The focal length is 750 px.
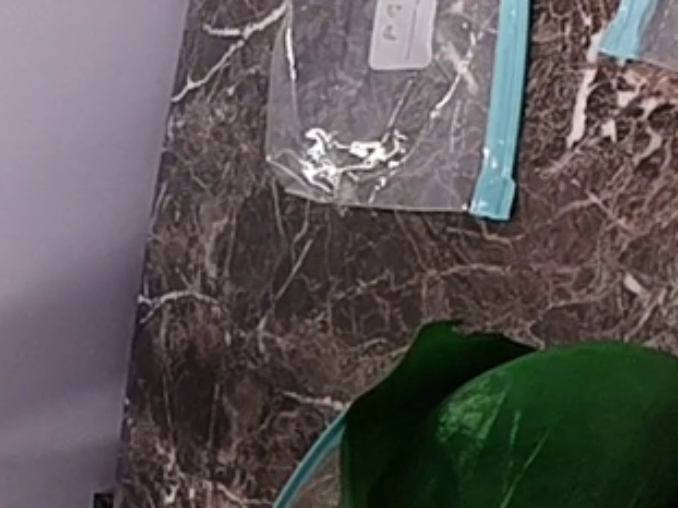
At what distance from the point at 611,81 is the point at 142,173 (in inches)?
18.73

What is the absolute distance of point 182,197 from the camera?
526 mm

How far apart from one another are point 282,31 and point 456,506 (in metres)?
0.329

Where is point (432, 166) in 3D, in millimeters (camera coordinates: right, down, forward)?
(35, -33, 277)

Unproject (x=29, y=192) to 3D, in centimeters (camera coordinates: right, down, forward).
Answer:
(-25.2, -5.3, 57.3)

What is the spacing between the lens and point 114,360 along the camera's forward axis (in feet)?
2.035

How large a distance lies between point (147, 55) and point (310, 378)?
38.8cm

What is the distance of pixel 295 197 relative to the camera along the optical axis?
14.98 inches

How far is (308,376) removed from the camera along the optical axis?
1.132 feet

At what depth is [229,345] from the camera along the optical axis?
0.421 metres

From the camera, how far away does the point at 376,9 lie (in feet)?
1.036

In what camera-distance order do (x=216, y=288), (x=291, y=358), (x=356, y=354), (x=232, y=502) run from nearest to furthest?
(x=356, y=354), (x=291, y=358), (x=232, y=502), (x=216, y=288)

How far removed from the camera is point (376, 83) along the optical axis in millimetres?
311

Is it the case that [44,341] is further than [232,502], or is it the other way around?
[44,341]

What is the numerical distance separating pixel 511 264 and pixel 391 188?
0.231 feet

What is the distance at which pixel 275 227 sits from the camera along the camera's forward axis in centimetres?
39.4

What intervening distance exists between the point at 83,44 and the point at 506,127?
0.453 meters

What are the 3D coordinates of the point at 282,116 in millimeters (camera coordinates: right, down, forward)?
(-30, -73, 391)

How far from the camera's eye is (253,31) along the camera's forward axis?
1.494ft

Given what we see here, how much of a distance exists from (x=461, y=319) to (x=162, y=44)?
458mm

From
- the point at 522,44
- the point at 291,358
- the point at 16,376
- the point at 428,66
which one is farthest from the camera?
the point at 16,376

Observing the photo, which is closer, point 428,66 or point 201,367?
point 428,66

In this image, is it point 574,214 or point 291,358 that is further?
point 291,358
